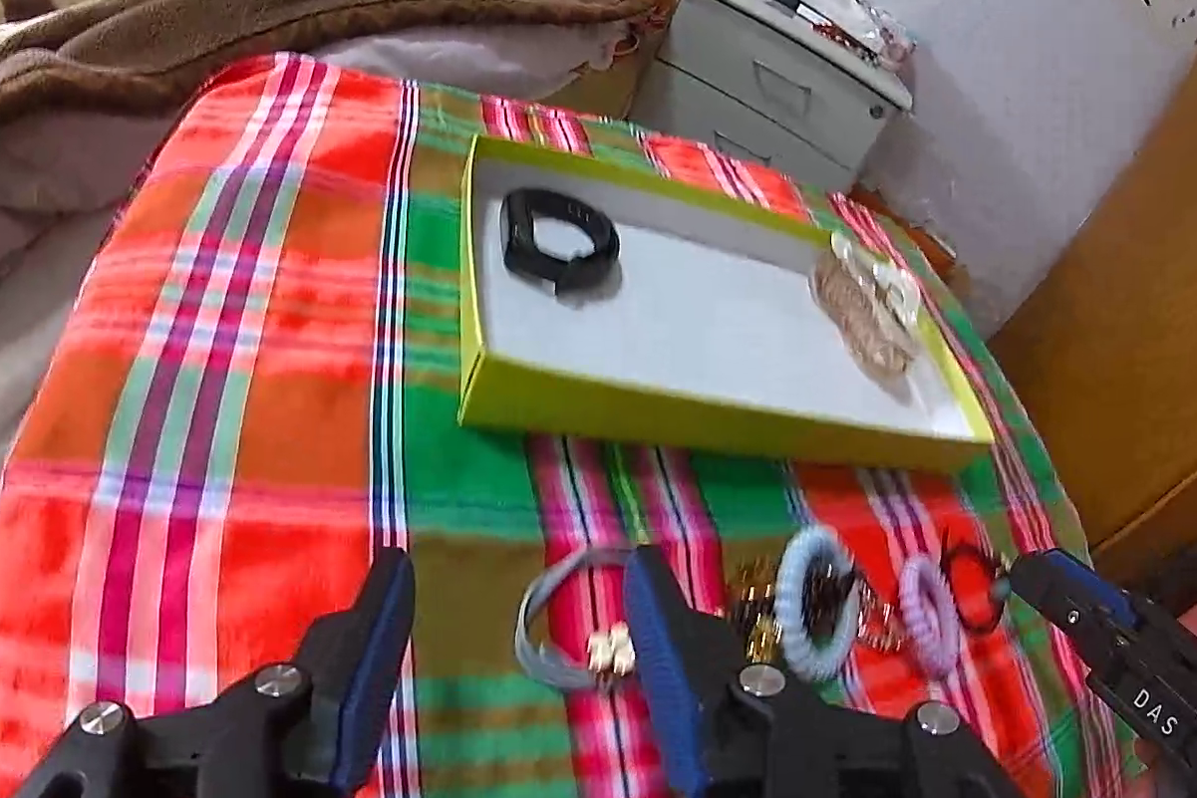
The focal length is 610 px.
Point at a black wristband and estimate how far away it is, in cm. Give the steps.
Location: (533, 202)
Edge pixels: (503, 216), (611, 267)
Apparent span = √((611 − 503)² + (267 − 216)²) = 119 px
Actual span ≈ 5.2 cm
Distance = focal length × actual span / apparent span = 610 × 5.2 / 119 = 26.7 cm
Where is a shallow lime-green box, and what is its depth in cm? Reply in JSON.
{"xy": [705, 346], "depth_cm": 26.7}
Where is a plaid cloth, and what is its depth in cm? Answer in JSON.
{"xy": [239, 417], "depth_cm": 17.9}
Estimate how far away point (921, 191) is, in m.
1.019
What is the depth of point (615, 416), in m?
0.205
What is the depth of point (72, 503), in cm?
14.3
